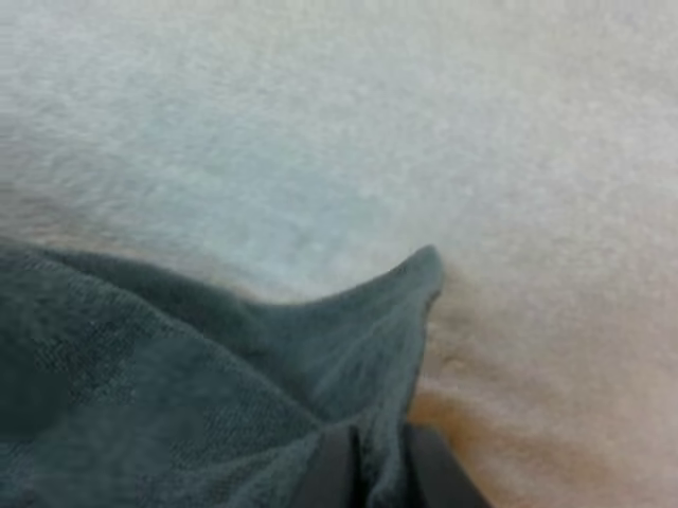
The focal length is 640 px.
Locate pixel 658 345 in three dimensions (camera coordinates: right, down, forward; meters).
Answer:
(0.203, 0.053, 0.424)

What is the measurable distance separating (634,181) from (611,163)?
0.76 inches

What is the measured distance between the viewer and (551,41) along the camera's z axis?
466 millimetres

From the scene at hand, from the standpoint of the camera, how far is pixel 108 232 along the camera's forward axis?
0.437m

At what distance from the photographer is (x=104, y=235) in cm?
43.7

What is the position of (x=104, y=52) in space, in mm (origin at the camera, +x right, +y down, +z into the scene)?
(-173, -151, 463)

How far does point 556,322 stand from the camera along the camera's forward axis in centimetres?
42.7

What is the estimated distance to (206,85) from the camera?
45.9 cm

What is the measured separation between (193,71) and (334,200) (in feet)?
0.453

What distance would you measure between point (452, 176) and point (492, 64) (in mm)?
89

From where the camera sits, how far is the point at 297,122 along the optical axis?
1.488 feet

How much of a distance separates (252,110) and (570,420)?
11.73 inches

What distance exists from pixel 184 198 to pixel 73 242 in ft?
0.259

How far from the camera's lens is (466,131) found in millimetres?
453

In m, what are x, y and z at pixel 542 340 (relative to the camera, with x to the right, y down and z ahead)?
(0.128, 0.050, 0.425)

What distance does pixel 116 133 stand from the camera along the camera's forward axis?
0.451 meters

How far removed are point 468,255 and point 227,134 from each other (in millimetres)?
187

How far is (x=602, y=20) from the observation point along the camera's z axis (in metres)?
0.469
